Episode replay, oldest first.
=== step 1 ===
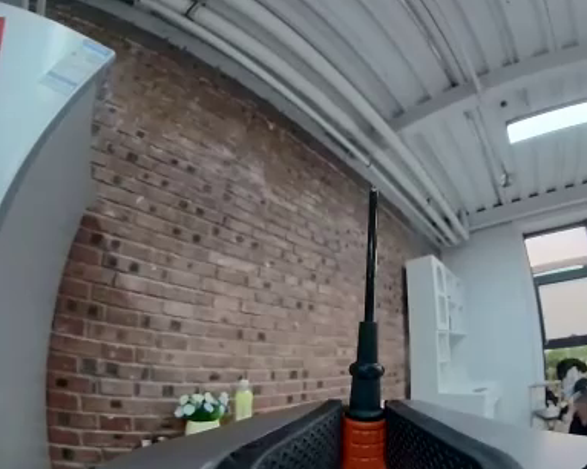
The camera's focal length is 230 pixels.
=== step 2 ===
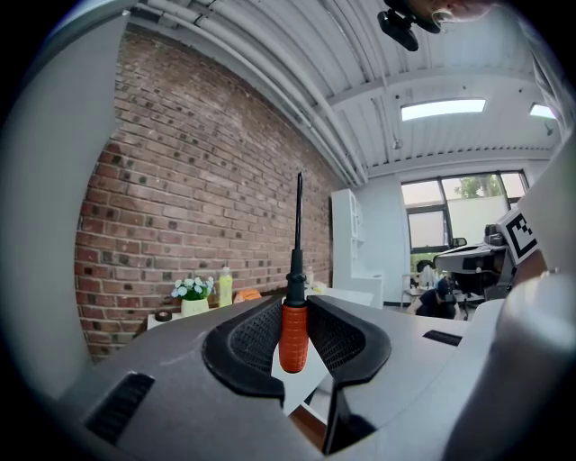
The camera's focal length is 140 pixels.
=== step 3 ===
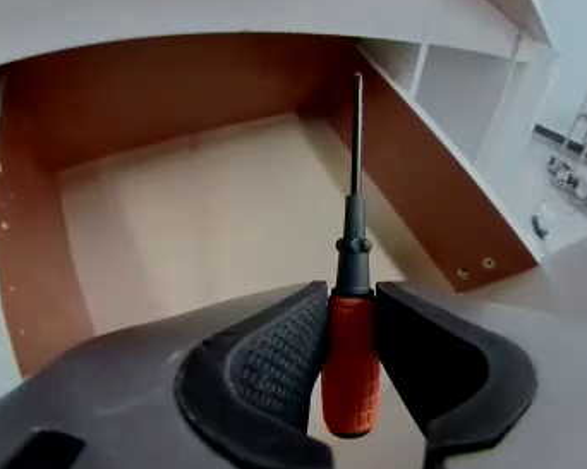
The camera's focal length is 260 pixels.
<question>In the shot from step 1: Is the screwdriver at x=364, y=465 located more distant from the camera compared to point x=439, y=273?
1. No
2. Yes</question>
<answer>1.</answer>
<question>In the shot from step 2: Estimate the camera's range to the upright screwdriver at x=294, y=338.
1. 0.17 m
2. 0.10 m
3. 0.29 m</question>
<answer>2.</answer>
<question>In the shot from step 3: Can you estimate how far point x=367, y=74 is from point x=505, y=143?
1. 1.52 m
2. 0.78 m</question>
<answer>1.</answer>
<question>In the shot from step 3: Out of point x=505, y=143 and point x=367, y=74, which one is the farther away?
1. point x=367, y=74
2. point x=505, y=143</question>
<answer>2.</answer>
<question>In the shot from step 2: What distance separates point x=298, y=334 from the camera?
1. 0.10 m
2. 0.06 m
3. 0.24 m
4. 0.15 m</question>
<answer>1.</answer>
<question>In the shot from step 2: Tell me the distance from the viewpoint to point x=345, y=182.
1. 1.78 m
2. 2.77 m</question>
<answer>2.</answer>
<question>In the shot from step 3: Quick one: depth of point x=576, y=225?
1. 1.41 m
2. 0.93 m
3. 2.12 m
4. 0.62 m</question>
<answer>2.</answer>
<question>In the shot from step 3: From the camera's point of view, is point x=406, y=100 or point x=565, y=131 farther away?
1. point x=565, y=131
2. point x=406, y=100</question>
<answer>1.</answer>
